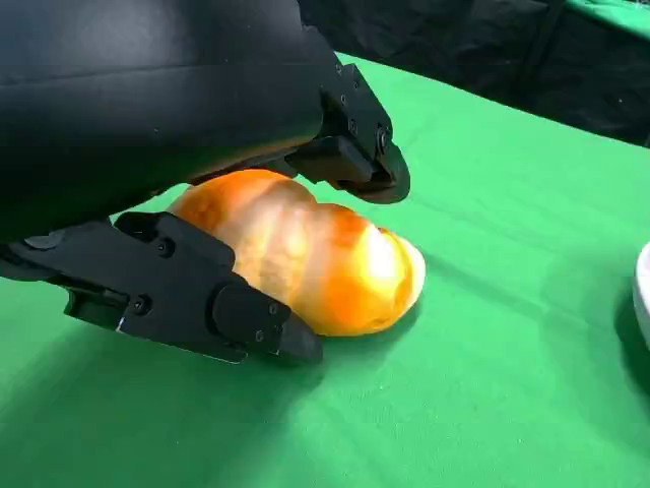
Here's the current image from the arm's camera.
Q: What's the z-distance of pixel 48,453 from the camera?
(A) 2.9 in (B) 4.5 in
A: (B)
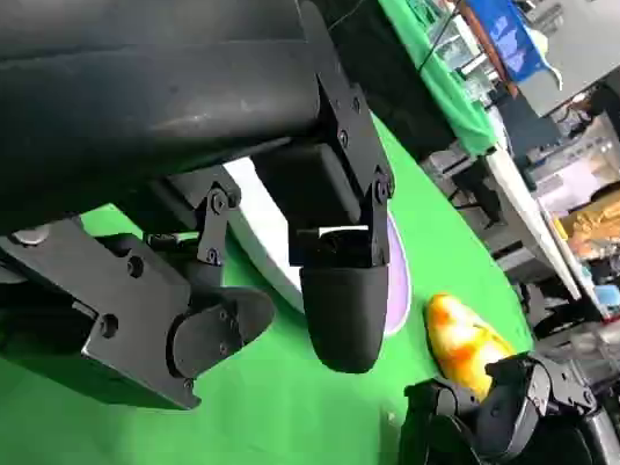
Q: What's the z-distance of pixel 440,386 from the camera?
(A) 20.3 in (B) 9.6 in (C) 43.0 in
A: (B)
